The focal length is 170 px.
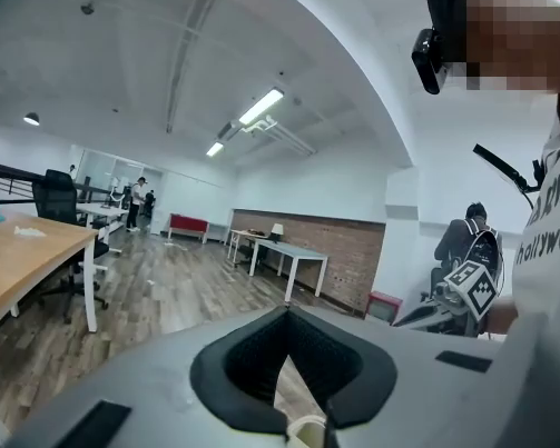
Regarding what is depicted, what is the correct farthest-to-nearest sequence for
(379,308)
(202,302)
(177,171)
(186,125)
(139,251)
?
(177,171), (186,125), (139,251), (202,302), (379,308)

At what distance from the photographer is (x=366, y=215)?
7.877ft

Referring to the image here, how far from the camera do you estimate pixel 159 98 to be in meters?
3.08

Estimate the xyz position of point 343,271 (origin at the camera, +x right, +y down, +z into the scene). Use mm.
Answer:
(1033, 784, 2587)

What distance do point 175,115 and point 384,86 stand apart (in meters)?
5.03

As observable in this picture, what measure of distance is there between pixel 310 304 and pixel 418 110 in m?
3.43

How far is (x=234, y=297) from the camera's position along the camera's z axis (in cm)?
215.1

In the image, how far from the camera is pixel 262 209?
15.230 feet

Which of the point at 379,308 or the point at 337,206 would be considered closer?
the point at 379,308

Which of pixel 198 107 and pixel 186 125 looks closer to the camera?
pixel 198 107

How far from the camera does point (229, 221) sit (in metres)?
6.35

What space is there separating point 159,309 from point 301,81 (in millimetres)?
3515

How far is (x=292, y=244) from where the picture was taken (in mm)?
3627

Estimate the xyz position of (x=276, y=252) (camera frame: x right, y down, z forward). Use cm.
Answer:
(-8.0, 68.5, 393.2)

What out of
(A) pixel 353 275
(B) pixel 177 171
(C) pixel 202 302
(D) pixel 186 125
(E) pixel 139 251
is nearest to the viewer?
(C) pixel 202 302

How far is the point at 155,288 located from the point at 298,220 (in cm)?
283.4

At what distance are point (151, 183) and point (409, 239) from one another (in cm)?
744.5

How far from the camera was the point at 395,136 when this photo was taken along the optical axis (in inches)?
52.81

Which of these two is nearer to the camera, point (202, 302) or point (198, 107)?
point (202, 302)

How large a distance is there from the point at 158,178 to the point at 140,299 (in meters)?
5.61

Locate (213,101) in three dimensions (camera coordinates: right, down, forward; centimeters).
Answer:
(-149.7, -272.8, 313.7)

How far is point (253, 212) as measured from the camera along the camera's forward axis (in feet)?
16.97

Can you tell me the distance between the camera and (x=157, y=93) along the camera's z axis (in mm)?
2893
